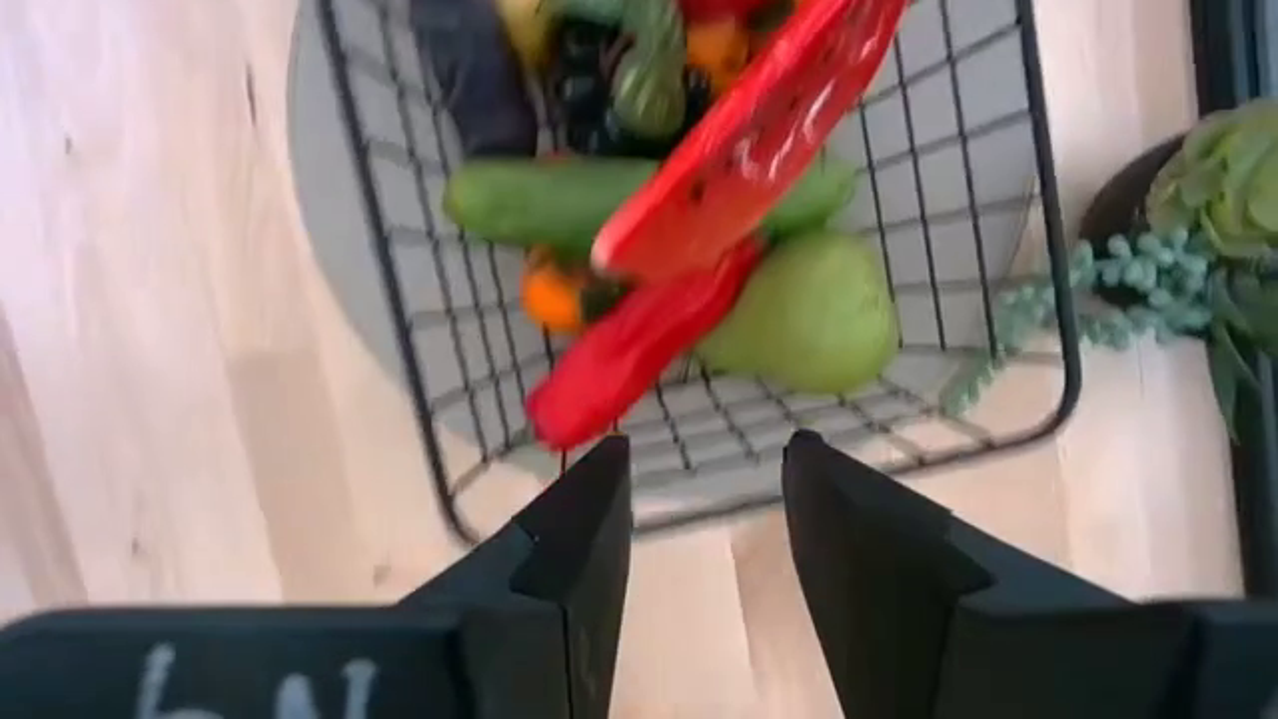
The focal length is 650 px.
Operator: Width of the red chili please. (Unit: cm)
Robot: 3.3
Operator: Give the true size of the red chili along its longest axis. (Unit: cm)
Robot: 11.9
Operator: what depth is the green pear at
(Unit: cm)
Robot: 26.4
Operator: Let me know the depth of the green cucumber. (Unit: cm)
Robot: 25.5
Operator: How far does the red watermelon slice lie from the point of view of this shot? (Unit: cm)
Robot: 20.7
